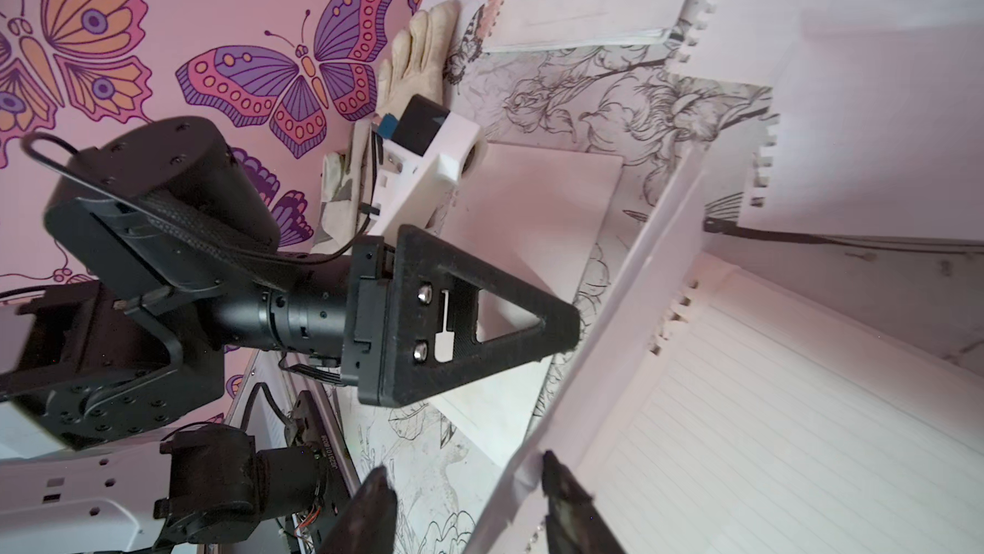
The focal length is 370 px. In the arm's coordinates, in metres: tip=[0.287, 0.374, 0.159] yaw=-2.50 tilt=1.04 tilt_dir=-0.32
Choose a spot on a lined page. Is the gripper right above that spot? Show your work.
Lined page: at (784, 495)
Spot straight below the gripper: (662, 450)
Offset right in the image ≈ 0.048 m
Offset up in the image ≈ -0.015 m
Image right, in the arm's axes = (cos(yaw), sin(yaw)) = (cos(-2.50), sin(-2.50)) = (-0.801, -0.598)
Image up, in the arm's axes = (-sin(yaw), cos(yaw)) = (0.598, -0.801)
Move = offset right × image right + offset up × image up = 0.048 × (-0.801, -0.598) + (-0.015) × (0.598, -0.801) = (-0.047, -0.017) m
Target = tip + move = (0.287, 0.374) + (-0.047, -0.017) = (0.240, 0.357) m
Length of the move = √((-0.047)² + (-0.017)²) = 0.050 m
Lined up (within 0.02 m)? 0.050 ≥ 0.02, so no
